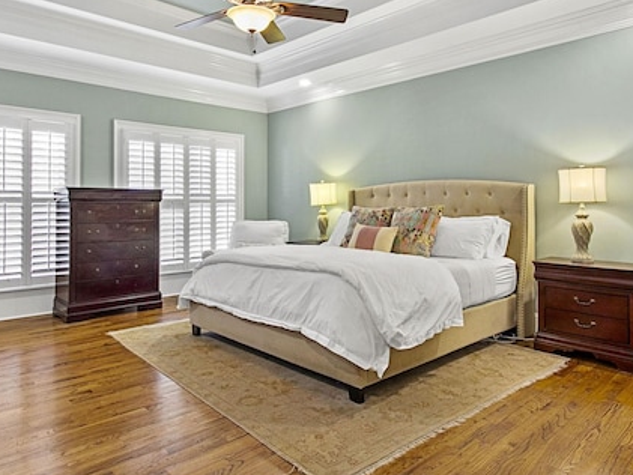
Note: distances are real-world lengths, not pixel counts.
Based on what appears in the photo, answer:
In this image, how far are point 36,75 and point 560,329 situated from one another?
5.37 meters

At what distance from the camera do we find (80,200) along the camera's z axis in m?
4.76

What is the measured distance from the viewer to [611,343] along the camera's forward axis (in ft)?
11.1

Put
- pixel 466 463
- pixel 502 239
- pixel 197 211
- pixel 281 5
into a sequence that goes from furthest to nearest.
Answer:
pixel 197 211
pixel 502 239
pixel 281 5
pixel 466 463

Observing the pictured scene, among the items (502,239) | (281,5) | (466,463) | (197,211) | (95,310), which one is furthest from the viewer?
(197,211)

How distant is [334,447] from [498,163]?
3.08 metres

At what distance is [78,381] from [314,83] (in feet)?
13.7

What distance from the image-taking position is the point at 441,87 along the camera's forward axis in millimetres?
4782

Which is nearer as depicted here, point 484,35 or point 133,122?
point 484,35

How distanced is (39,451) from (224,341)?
1.80m

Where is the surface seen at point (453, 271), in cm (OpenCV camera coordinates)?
(99, 24, 350)

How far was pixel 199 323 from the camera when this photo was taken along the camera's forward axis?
4.10 meters

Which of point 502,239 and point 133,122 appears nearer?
point 502,239

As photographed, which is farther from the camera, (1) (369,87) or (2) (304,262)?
(1) (369,87)

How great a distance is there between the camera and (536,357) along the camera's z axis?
12.0 feet

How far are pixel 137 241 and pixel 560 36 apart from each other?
4472 millimetres

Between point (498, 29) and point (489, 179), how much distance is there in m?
1.30

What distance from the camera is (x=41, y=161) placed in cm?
494

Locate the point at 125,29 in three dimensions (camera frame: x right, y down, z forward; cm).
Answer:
(-190, -208, 475)

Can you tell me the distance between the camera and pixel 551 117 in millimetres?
4022

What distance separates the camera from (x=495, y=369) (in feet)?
11.1

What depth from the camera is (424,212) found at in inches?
169

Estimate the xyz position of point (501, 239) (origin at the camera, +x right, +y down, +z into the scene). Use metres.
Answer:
(1.58, 0.02, 4.14)
